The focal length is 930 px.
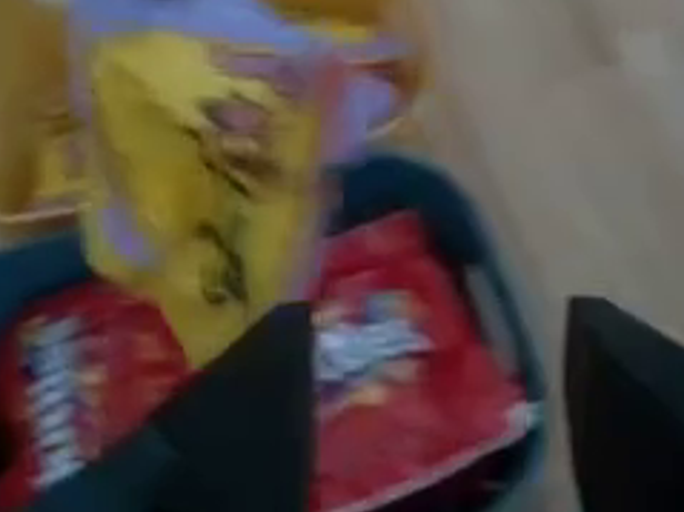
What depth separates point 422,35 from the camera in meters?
0.356

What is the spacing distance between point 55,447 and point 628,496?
18.5 centimetres

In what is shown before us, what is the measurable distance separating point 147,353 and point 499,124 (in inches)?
6.35

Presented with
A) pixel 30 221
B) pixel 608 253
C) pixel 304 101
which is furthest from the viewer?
pixel 608 253

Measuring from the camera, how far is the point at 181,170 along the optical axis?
15.1cm

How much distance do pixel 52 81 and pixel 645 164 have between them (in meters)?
0.216

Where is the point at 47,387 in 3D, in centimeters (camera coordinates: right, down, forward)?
(-7.8, 3.4, 24.9)

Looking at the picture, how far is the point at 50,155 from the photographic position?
30.7 centimetres

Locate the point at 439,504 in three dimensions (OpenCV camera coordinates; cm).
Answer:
(2.5, 6.3, 24.3)

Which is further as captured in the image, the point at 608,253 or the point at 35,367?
the point at 608,253

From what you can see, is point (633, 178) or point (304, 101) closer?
point (304, 101)

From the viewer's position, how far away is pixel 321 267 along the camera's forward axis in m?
0.257

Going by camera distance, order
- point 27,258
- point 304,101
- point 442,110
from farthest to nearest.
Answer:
1. point 442,110
2. point 27,258
3. point 304,101

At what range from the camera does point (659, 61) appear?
348mm

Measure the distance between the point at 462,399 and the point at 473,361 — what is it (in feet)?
0.037

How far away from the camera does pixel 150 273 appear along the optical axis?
0.158 metres

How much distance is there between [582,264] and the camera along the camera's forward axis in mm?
311

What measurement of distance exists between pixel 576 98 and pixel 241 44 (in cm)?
21.2

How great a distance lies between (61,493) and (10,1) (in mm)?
287

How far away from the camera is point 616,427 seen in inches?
3.39

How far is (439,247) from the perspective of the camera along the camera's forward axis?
0.269 meters

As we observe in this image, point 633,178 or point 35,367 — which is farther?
point 633,178

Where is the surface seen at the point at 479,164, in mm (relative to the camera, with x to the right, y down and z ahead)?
(49, -33, 331)
